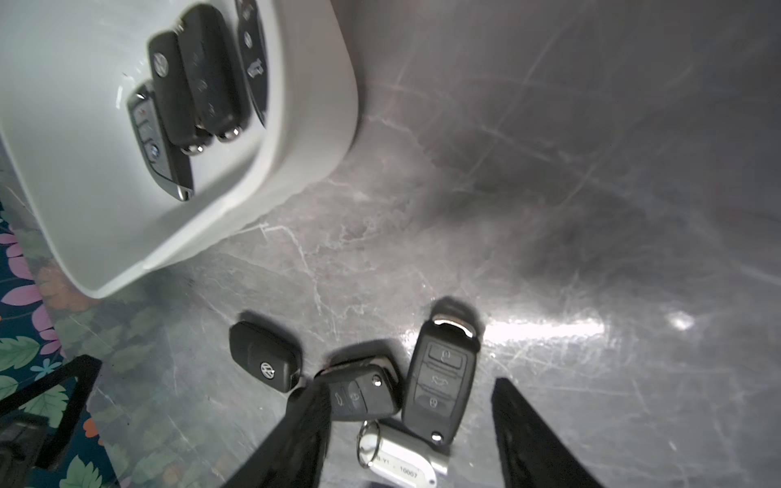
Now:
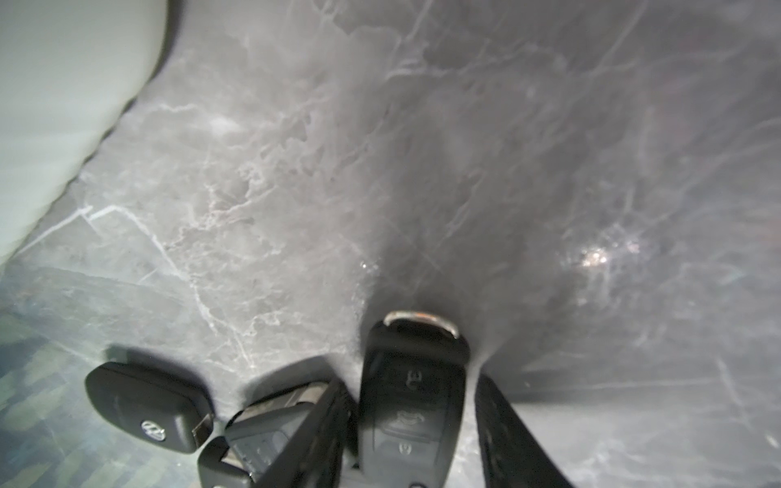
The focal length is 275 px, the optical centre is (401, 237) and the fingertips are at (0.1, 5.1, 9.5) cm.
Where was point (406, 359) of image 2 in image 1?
[442, 345]
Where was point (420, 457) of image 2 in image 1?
[442, 411]
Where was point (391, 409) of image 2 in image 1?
[428, 374]
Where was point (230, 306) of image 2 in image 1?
[334, 297]
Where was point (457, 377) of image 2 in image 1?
[471, 360]
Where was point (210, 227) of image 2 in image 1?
[336, 247]
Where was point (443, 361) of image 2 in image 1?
[464, 349]
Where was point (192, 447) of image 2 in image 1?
[287, 388]
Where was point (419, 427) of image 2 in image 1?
[444, 388]
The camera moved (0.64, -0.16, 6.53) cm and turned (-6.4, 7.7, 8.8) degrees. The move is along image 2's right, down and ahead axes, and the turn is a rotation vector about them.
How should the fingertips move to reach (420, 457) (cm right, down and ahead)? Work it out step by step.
Same point in image 1: (442, 411)
Lens distortion: small
Without the rotation = (442, 411) rotated by (6.4, -7.7, -8.8) degrees = (425, 364)
Disparity in y = 364 - 457 = -93 px
Pixels from centre = 364 - 237 = 127 px
Depth = (focal length × move down - pixels from centre × move ahead) / disparity = (275 × (-0.16) - 127 × 6.53) / (-93) = (-44 - 829.31) / (-93) = -873.31 / (-93) = 9.4 cm
Right of the camera ≈ 0.6 cm
Down from the camera ≈ 7.0 cm
From the fingertips = (right, down, depth) - fingertips = (0.6, 7.0, 9.4) - (0.1, 5.1, 9.5) = (0.5, 1.9, -0.1) cm
Between the fingers? maybe
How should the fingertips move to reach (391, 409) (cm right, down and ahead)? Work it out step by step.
Same point in image 1: (428, 374)
Lens distortion: small
Without the rotation = (428, 374) rotated by (6.4, -7.7, -8.8) degrees = (408, 334)
Disparity in y = 334 - 409 = -75 px
Pixels from centre = 334 - 237 = 97 px
Depth = (focal length × move down - pixels from centre × move ahead) / disparity = (275 × (-0.16) - 97 × 6.53) / (-75) = (-44 - 633.41) / (-75) = -677.41 / (-75) = 9.0 cm
Right of the camera ≈ -0.4 cm
Down from the camera ≈ 5.3 cm
From the fingertips = (right, down, depth) - fingertips = (-0.4, 5.3, 9.0) - (0.1, 5.1, 9.5) = (-0.5, 0.2, -0.5) cm
Between the fingers? yes
